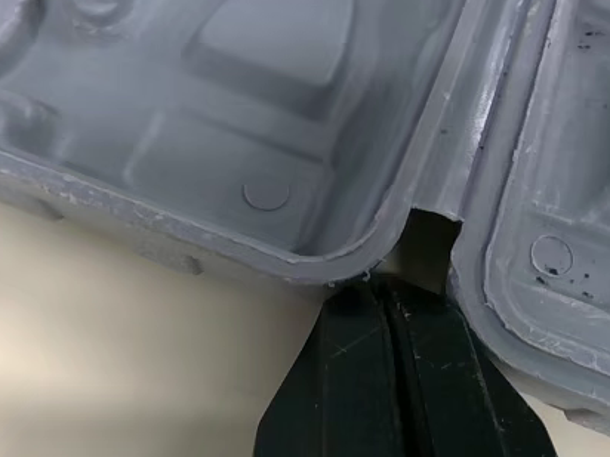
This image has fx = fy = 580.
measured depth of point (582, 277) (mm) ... 95
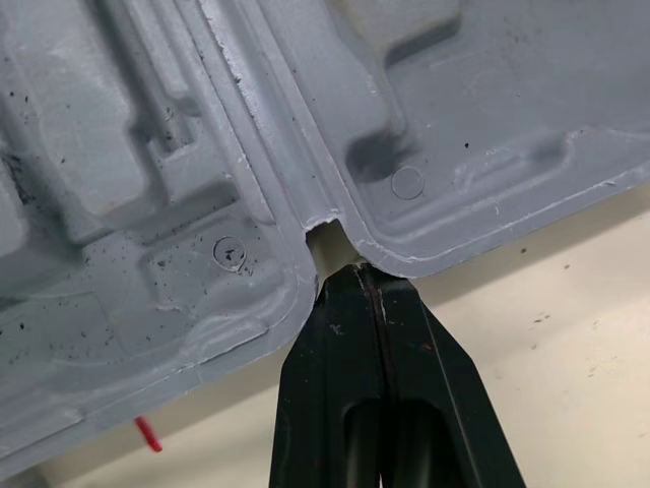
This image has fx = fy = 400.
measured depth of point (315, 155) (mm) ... 84
